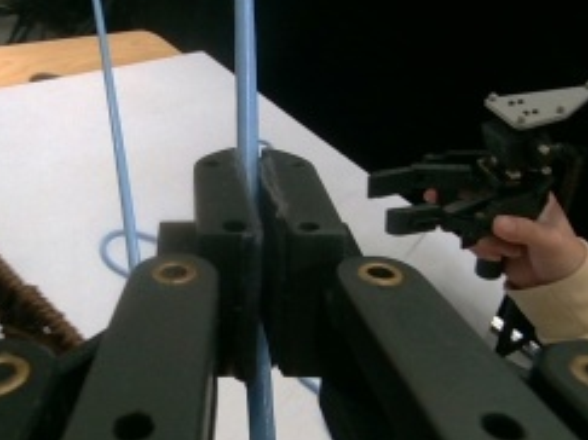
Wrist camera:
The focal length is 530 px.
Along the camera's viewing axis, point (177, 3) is 153 centimetres out.
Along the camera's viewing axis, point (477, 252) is 49 centimetres out.
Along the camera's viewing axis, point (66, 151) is 45 centimetres out.
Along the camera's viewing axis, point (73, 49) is 63 centimetres out.
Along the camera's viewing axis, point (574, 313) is 48 centimetres out.
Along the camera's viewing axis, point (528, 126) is 43 centimetres out.
